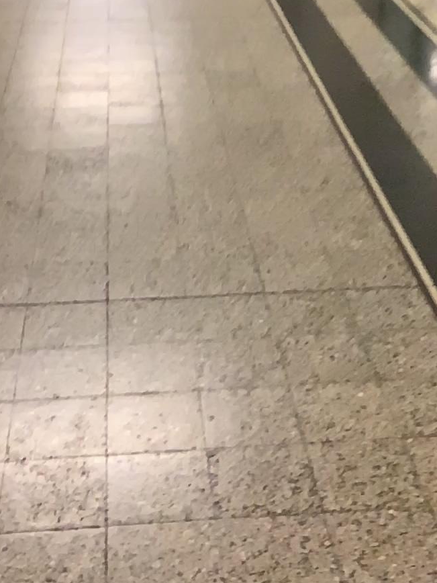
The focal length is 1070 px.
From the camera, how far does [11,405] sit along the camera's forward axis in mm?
2335

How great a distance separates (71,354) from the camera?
2504 mm

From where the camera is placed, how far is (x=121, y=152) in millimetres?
3535

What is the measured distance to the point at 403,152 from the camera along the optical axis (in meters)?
3.57

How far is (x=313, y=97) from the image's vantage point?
399 cm

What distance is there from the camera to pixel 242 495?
6.85 ft

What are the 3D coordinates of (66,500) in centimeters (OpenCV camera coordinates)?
(-29, 39, 207)

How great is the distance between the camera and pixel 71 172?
11.2 ft

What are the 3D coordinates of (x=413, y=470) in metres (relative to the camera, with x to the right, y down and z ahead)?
(0.38, 0.35, 2.16)

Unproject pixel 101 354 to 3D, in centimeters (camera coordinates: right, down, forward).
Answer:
(-27, 14, 250)

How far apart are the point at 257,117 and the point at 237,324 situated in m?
1.39

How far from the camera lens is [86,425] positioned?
227 cm

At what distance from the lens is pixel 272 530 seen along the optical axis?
2003 millimetres
